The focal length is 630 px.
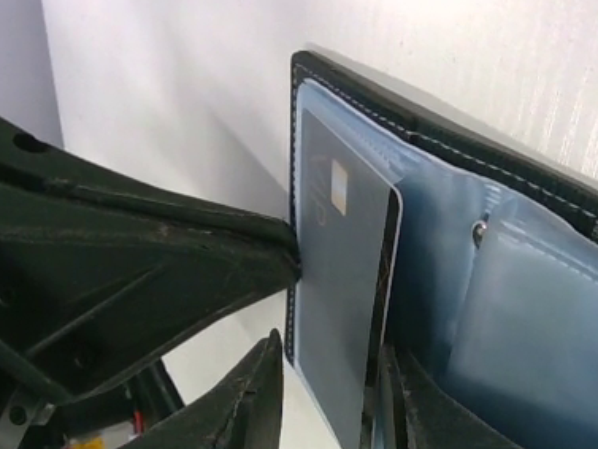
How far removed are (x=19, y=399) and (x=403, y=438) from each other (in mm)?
137

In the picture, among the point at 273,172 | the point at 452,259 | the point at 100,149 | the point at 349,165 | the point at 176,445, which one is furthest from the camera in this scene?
the point at 100,149

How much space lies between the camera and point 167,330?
0.189 metres

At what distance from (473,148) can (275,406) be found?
6.7 centimetres

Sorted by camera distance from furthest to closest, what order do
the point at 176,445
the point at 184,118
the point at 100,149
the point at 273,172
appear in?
the point at 100,149, the point at 184,118, the point at 273,172, the point at 176,445

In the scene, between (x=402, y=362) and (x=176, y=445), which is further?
(x=402, y=362)

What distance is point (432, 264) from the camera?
0.120 metres

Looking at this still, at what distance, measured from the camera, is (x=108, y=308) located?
18.5 centimetres

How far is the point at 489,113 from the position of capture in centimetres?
11.2

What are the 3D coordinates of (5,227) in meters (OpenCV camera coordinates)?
(-0.072, 0.001, 0.160)

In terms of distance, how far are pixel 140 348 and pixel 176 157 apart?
0.126 m

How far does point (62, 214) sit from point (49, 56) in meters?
0.539

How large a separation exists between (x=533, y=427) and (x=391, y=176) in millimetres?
54

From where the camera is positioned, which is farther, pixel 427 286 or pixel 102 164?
pixel 102 164

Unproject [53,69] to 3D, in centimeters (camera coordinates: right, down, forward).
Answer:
(-22.2, -14.0, 59.7)

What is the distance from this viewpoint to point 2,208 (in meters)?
0.163

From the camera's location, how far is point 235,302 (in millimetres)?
183

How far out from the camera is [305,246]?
0.174 metres

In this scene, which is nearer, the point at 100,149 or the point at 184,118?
the point at 184,118

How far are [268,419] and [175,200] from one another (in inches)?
3.11

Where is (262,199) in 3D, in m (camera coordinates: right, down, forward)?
(-0.012, -0.008, 0.214)

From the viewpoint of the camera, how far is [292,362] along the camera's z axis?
207 millimetres

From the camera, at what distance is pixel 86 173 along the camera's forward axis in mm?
181
